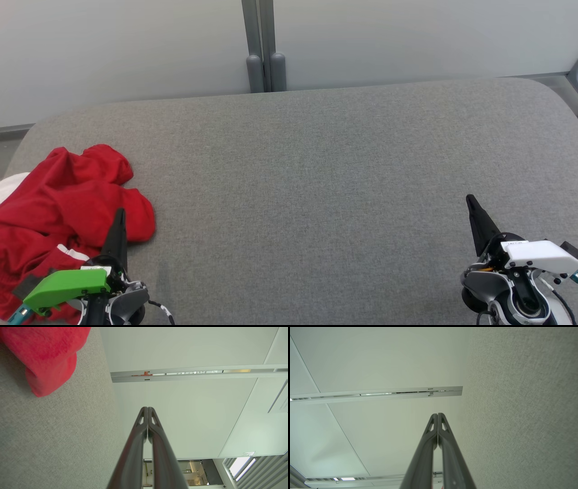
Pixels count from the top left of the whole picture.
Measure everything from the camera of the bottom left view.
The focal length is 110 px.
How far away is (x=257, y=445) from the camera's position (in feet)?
3.385

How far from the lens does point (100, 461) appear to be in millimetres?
287

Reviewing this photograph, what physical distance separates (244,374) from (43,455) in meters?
0.977

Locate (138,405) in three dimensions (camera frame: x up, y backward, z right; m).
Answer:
(-0.017, -0.874, -0.045)

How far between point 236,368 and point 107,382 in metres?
0.770

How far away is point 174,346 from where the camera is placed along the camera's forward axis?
25.05 inches

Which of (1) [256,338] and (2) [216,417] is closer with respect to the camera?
(1) [256,338]

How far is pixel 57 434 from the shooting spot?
16.5 cm

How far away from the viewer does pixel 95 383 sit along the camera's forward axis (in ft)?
0.915

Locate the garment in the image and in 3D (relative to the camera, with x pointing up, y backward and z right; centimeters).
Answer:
(45, 354), at (4.5, -9.5, -9.0)

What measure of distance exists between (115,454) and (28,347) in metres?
0.390

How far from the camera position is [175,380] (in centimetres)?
74.3

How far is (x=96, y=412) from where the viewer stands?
281mm

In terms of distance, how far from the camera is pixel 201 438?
40.81 inches

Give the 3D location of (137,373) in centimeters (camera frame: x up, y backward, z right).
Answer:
(20.1, -73.7, -4.7)

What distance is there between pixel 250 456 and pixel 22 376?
172.2 cm

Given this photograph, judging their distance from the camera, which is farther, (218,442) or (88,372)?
(218,442)

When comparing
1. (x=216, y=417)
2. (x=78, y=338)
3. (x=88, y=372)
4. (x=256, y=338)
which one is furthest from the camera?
(x=216, y=417)
